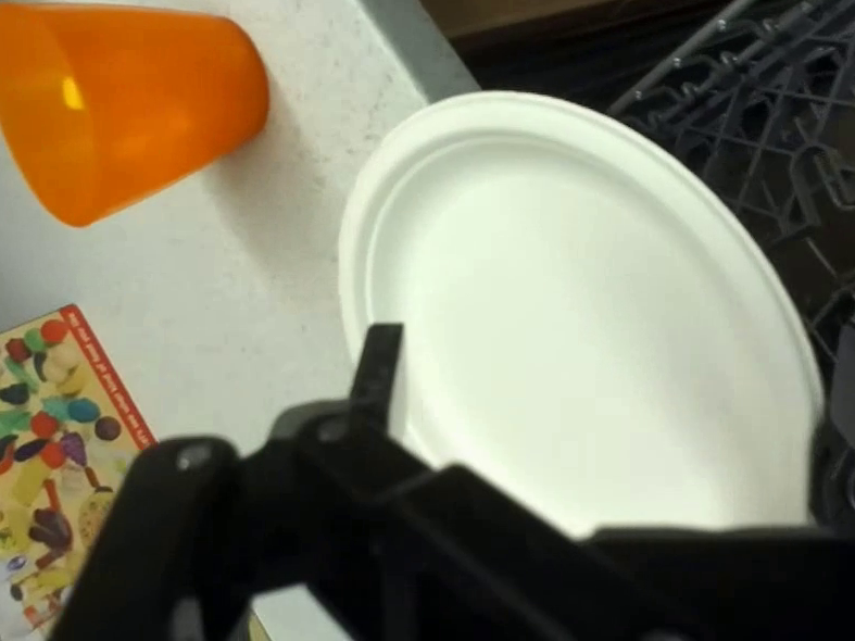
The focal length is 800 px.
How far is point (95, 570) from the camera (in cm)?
8.8
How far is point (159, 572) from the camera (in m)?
0.09
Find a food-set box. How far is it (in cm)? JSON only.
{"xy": [11, 466], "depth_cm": 47.7}
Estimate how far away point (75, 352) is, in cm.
52.9
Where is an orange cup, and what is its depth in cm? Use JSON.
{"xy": [131, 108], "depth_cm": 26.5}
